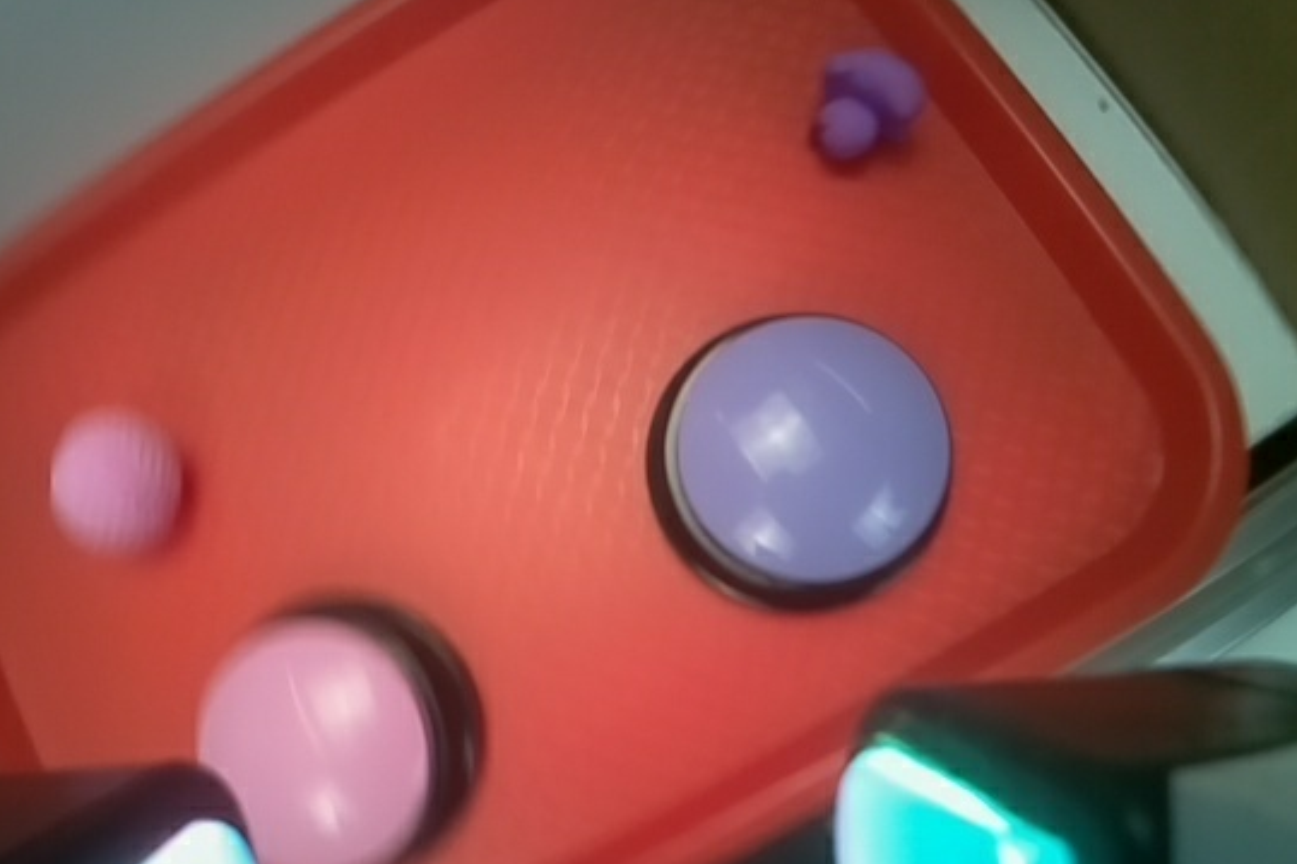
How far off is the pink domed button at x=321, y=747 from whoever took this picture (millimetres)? 220
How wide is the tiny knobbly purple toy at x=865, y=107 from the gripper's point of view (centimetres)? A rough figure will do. 3
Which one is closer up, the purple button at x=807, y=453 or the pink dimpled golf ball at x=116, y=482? purple button
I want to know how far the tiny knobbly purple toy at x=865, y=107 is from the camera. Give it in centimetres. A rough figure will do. 23
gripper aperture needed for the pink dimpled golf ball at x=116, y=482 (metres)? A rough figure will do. 0.04
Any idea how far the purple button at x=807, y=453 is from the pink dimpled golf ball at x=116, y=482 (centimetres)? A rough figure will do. 21
